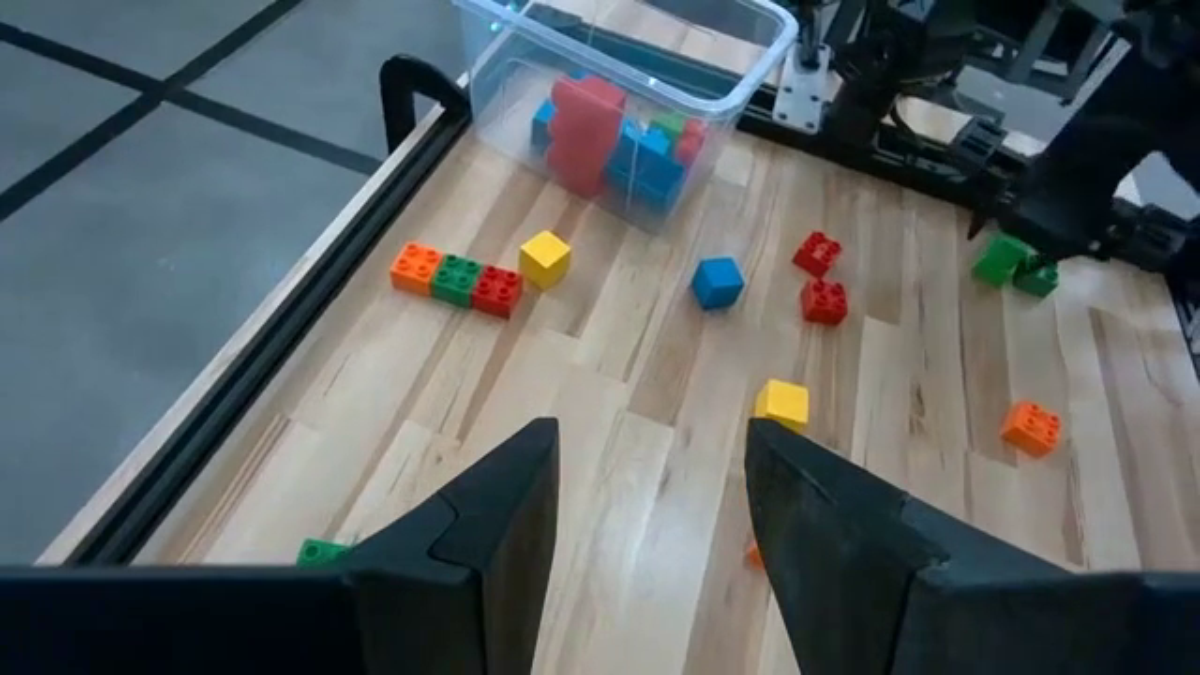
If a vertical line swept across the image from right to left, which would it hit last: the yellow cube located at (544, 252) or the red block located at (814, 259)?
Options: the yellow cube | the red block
the yellow cube
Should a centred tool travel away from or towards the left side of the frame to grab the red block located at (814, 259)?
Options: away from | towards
away from
